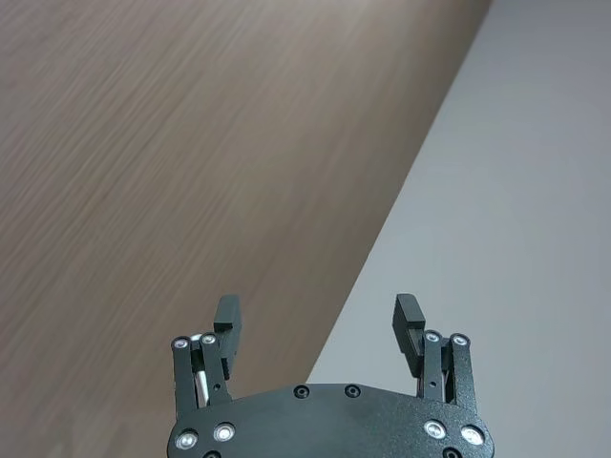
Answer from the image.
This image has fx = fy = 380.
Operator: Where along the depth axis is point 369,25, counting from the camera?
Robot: 51.1 cm
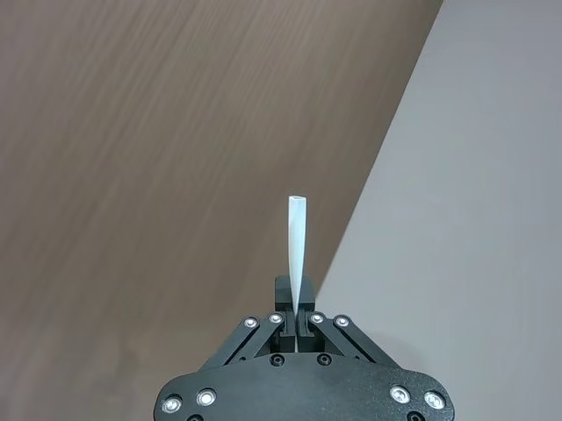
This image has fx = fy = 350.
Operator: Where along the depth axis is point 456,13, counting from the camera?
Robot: 69.9 cm
